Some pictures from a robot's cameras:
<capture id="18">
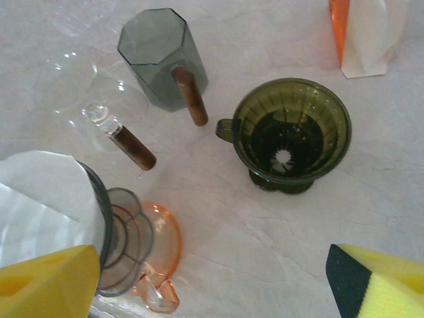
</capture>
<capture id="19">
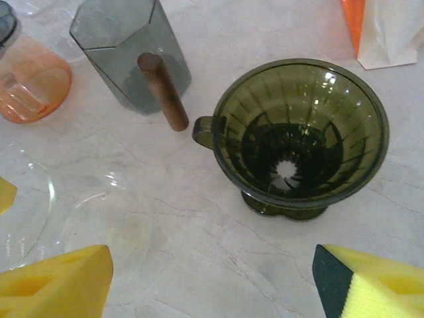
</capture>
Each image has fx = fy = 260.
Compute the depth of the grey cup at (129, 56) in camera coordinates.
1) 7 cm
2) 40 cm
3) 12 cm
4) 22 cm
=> 4
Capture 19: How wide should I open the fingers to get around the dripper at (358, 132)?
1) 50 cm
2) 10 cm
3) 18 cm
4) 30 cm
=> 2
